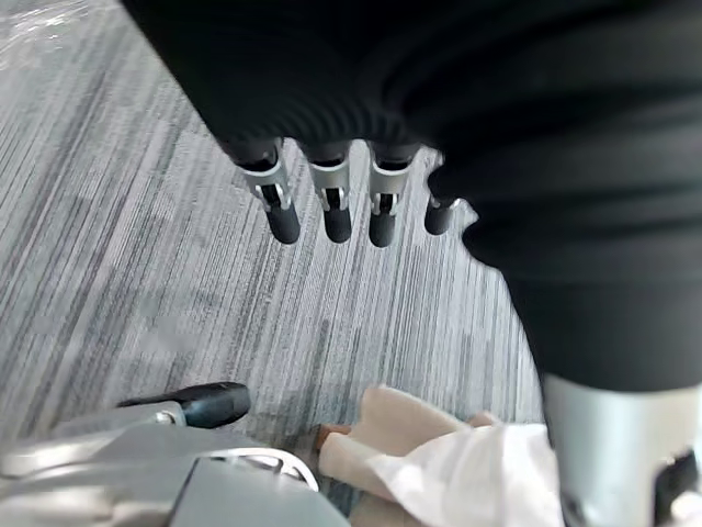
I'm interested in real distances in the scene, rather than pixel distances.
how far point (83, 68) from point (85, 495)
My estimate is 66cm.
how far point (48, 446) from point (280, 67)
My estimate is 23cm.
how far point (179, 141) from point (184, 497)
My estimate is 59cm.
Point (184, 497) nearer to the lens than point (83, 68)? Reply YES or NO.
YES
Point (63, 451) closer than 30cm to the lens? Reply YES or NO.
YES
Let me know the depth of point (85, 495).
14cm, roughly.
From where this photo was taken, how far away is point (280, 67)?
Its depth is about 7cm.
